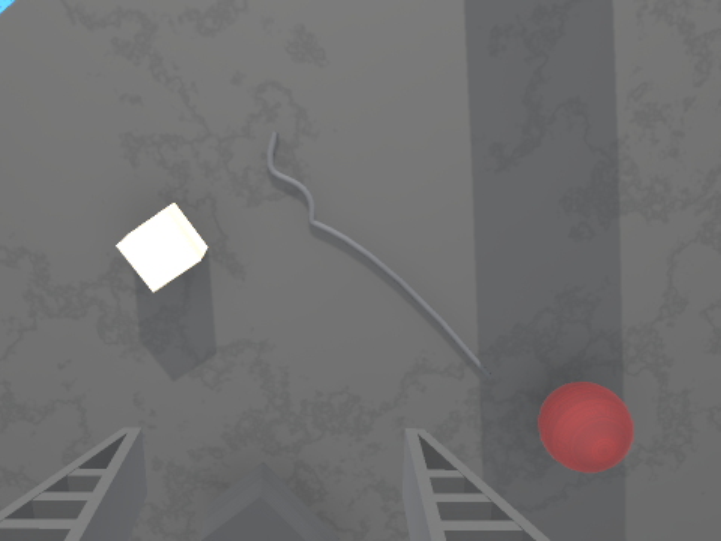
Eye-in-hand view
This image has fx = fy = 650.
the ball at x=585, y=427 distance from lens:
15.8 inches
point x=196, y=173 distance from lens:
15.2 inches
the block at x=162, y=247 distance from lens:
14.3 inches
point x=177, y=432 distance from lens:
17.0 inches
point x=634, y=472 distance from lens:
18.7 inches
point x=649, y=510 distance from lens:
19.1 inches
